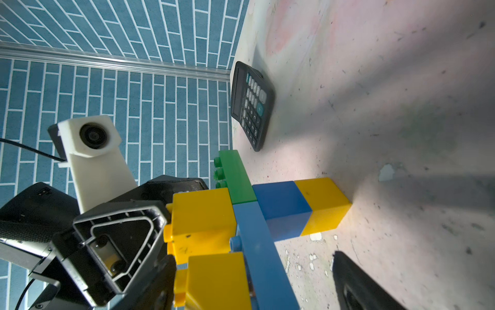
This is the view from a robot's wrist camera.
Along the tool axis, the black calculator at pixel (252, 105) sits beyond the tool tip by 11.1 inches.
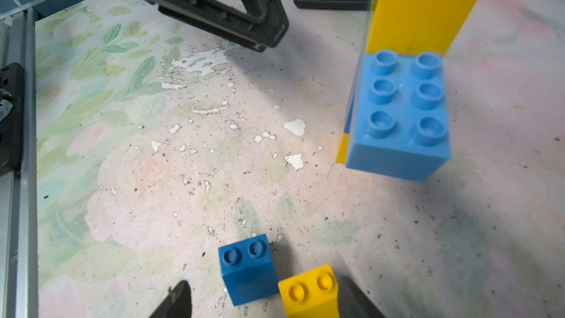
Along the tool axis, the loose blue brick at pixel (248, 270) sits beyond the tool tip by 1.1 inches.
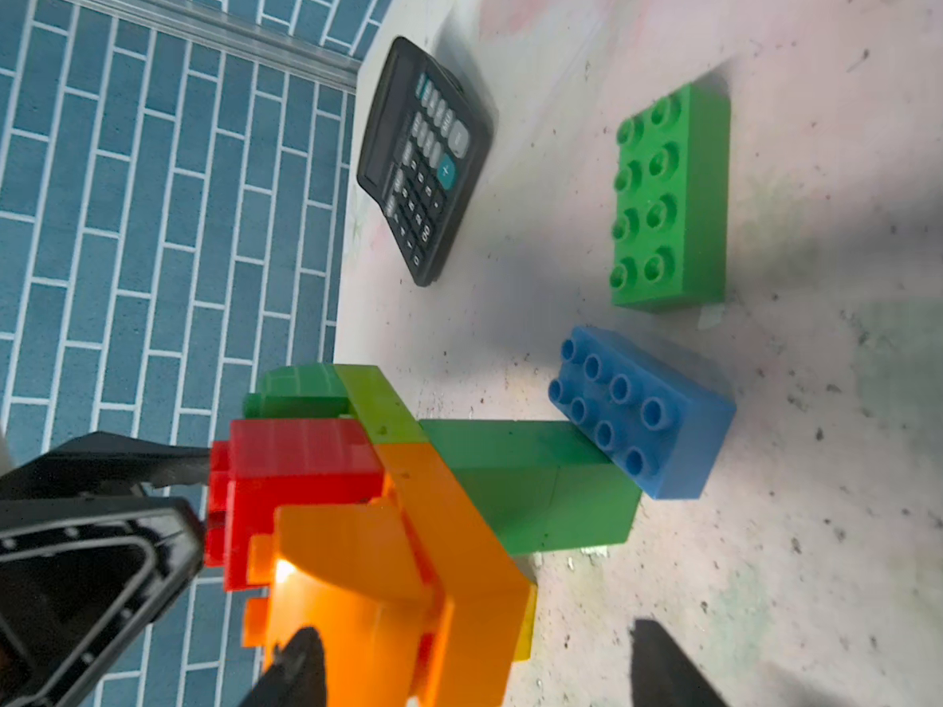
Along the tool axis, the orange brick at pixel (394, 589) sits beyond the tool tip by 0.4 inches.
